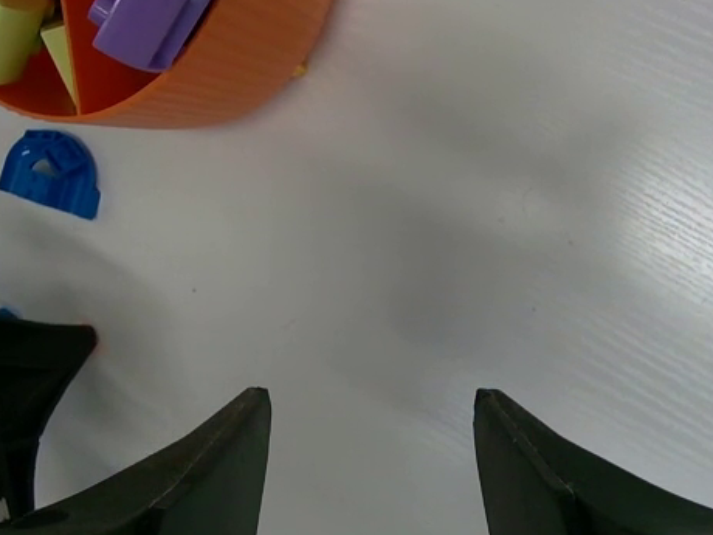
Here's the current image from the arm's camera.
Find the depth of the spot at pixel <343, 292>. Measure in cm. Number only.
29.2
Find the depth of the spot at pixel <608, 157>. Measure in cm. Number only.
24.4
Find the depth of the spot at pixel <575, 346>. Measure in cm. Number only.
25.8
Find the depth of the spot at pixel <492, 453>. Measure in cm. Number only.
12.1
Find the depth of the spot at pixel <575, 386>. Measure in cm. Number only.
26.0
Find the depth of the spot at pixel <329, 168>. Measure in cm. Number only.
28.6
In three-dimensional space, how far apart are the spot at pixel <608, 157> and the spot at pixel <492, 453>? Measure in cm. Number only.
16.5
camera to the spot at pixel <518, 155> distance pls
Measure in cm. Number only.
25.6
